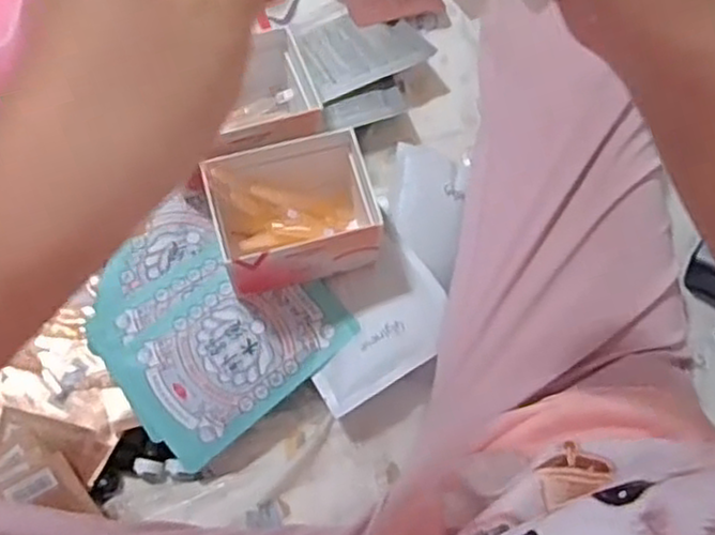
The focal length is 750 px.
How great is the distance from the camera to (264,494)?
57.5 centimetres

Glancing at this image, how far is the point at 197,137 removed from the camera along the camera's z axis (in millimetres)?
174

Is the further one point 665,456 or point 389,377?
point 389,377

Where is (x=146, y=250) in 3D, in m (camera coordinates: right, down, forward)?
(-0.168, -0.013, 0.599)

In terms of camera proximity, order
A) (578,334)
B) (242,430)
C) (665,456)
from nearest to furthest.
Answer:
(665,456)
(578,334)
(242,430)

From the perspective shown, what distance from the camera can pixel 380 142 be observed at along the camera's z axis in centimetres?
69.2

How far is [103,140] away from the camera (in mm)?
163

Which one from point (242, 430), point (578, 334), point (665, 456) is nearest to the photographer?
point (665, 456)

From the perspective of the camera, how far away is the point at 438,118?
69.5 cm

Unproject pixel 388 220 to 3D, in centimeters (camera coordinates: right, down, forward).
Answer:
(2.5, -3.9, 62.7)

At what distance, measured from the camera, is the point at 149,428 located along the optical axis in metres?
0.570

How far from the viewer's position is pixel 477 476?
1.267 ft

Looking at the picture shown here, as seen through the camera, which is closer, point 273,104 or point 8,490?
point 8,490

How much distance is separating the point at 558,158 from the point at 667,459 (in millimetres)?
256

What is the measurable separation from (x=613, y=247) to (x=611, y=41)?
276 millimetres

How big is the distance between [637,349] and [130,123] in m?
0.435

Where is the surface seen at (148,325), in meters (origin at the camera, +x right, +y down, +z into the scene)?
(-0.162, 0.045, 0.584)

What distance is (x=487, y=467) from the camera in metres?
0.391

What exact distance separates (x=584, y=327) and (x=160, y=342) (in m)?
0.314

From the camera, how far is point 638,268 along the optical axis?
52.2 cm

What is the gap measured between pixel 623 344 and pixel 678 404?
60mm

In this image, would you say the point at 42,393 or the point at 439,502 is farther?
the point at 42,393

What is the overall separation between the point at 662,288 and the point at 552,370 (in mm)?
105
